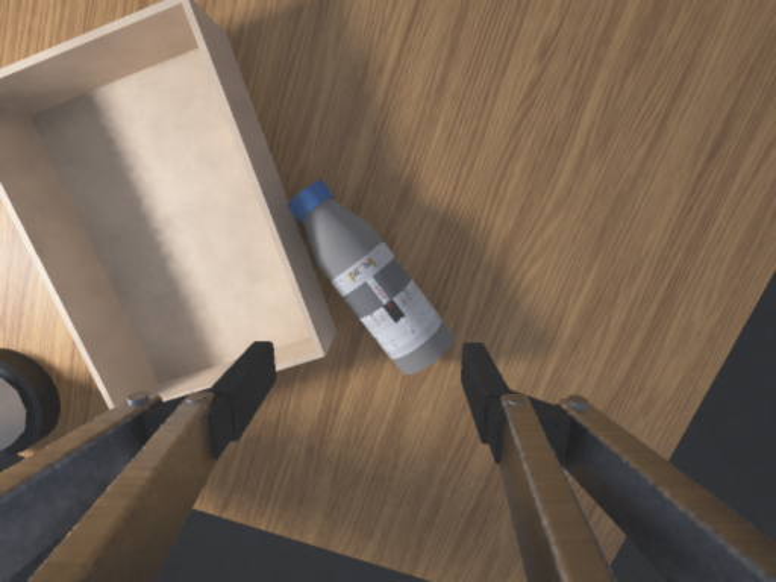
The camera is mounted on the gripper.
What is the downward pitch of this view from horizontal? Approx. 78°
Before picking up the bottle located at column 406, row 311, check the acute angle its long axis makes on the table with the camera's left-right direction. Approx. 53°
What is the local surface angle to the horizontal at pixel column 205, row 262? Approx. 0°
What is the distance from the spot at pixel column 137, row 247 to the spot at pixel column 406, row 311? Approx. 212 mm
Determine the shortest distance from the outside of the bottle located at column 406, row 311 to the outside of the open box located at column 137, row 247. Approx. 5 mm
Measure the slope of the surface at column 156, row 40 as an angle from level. Approx. 90°
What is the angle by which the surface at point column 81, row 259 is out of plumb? Approx. 0°
